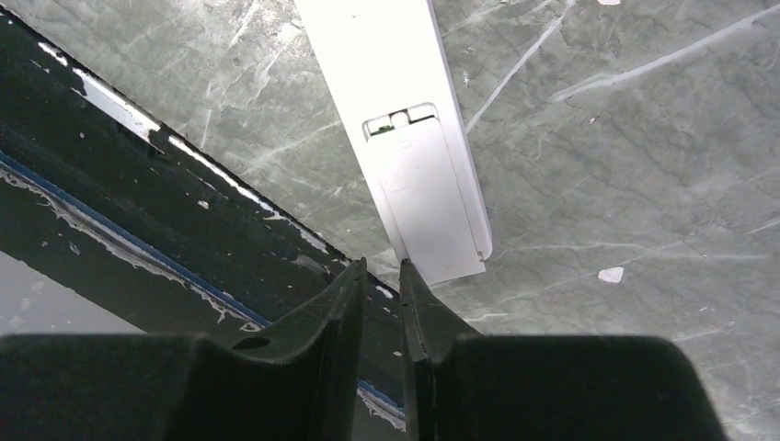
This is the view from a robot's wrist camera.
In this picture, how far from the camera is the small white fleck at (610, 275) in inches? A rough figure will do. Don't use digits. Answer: seven inches
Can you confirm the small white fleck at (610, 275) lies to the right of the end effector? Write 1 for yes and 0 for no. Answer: 1
